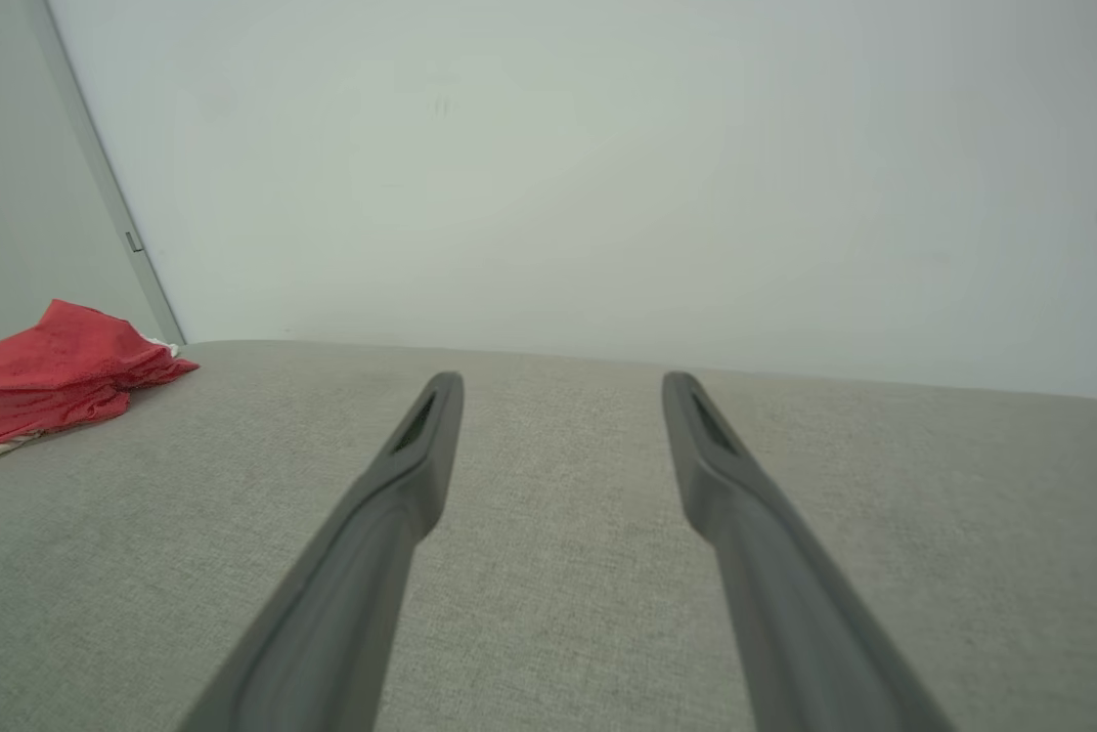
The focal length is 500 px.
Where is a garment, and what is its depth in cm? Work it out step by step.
Pixel: (46, 378)
Edges: (15, 334), (71, 427)
Apparent span = √((71 − 15)² + (427 − 334)²) = 109 px
True span ≈ 9.2 cm
Depth = focal length × true span / apparent span = 500 × 9.2 / 109 = 42.2 cm
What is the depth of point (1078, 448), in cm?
32.1
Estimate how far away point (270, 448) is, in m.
0.38
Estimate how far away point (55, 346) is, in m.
0.42
